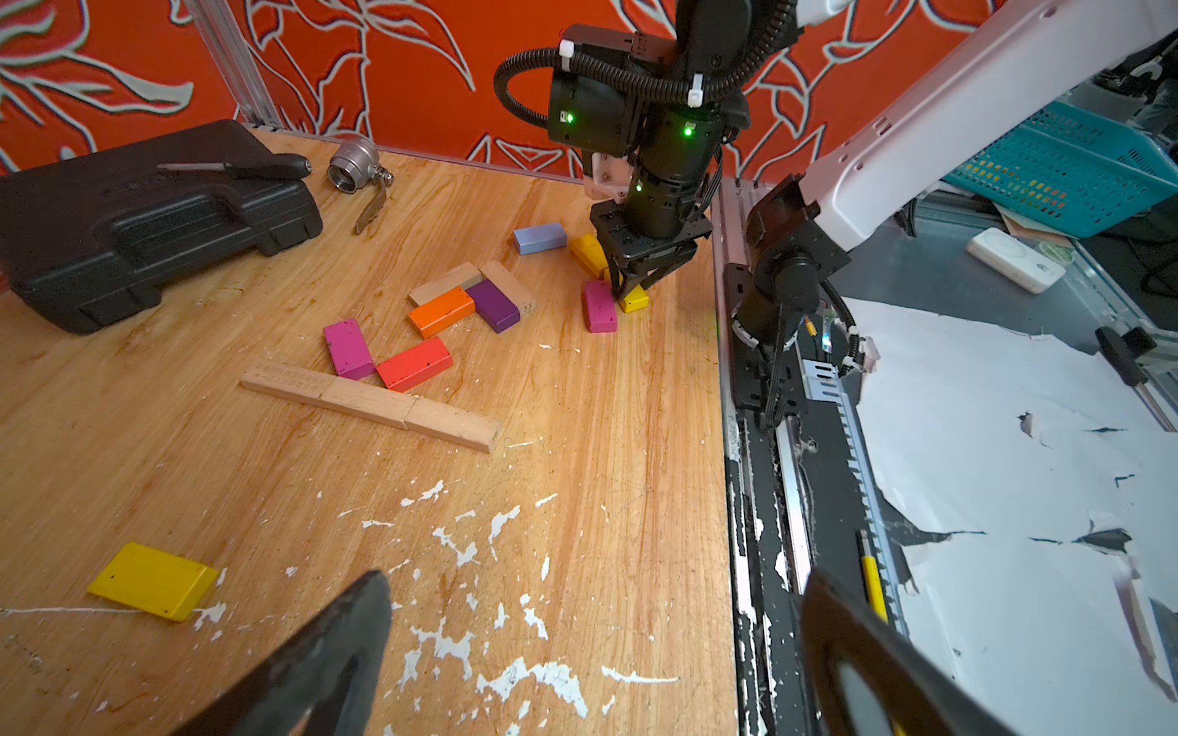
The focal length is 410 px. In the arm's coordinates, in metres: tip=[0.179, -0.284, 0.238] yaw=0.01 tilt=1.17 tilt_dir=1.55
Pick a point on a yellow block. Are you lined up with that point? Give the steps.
Yellow block: at (153, 581)
Going straight down, the gripper lands at: (573, 677)
Offset right in the image ≈ -0.273 m
Offset up in the image ≈ 0.046 m
Image right, in the arm's axes = (cos(yaw), sin(yaw)) = (cos(0.01), sin(0.01)) = (1.000, 0.010)
Image up, in the arm's axes = (-sin(yaw), cos(yaw)) = (-0.010, 1.000)
Move = offset right · image right + offset up · image up = -0.273 · (1.000, 0.010) + 0.046 · (-0.010, 1.000) = (-0.273, 0.043) m
Goal = tip + move = (0.179, -0.284) + (-0.273, 0.043) = (-0.094, -0.241) m
Distance to move = √((-0.273)² + 0.043²) = 0.276 m
Lined up (within 0.02 m)? 0.276 ≥ 0.02, so no
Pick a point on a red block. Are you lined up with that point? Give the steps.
Red block: at (423, 361)
Going straight down, the gripper lands at: (573, 677)
Offset right in the image ≈ -0.146 m
Offset up in the image ≈ 0.220 m
Image right, in the arm's axes = (cos(yaw), sin(yaw)) = (cos(0.01), sin(0.01)) = (1.000, 0.010)
Image up, in the arm's axes = (-sin(yaw), cos(yaw)) = (-0.010, 1.000)
Move = offset right · image right + offset up · image up = -0.146 · (1.000, 0.010) + 0.220 · (-0.010, 1.000) = (-0.148, 0.219) m
Goal = tip + move = (0.179, -0.284) + (-0.148, 0.219) = (0.031, -0.065) m
Distance to move = √((-0.148)² + 0.219²) = 0.264 m
Lined up (within 0.02 m)? 0.264 ≥ 0.02, so no
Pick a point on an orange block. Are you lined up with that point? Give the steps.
Orange block: at (439, 313)
Going straight down, the gripper lands at: (573, 677)
Offset right in the image ≈ -0.145 m
Offset up in the image ≈ 0.280 m
Image right, in the arm's axes = (cos(yaw), sin(yaw)) = (cos(0.01), sin(0.01)) = (1.000, 0.010)
Image up, in the arm's axes = (-sin(yaw), cos(yaw)) = (-0.010, 1.000)
Move = offset right · image right + offset up · image up = -0.145 · (1.000, 0.010) + 0.280 · (-0.010, 1.000) = (-0.148, 0.279) m
Goal = tip + move = (0.179, -0.284) + (-0.148, 0.279) = (0.031, -0.005) m
Distance to move = √((-0.148)² + 0.279²) = 0.316 m
Lined up (within 0.02 m)? 0.316 ≥ 0.02, so no
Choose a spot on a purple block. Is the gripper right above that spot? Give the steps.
Purple block: at (345, 341)
Going straight down, the gripper lands at: (573, 677)
Offset right in the image ≈ -0.223 m
Offset up in the image ≈ 0.239 m
Image right, in the arm's axes = (cos(yaw), sin(yaw)) = (cos(0.01), sin(0.01)) = (1.000, 0.010)
Image up, in the arm's axes = (-sin(yaw), cos(yaw)) = (-0.010, 1.000)
Move = offset right · image right + offset up · image up = -0.223 · (1.000, 0.010) + 0.239 · (-0.010, 1.000) = (-0.225, 0.237) m
Goal = tip + move = (0.179, -0.284) + (-0.225, 0.237) = (-0.046, -0.047) m
Distance to move = √((-0.225)² + 0.237²) = 0.327 m
Lined up (within 0.02 m)? 0.327 ≥ 0.02, so no
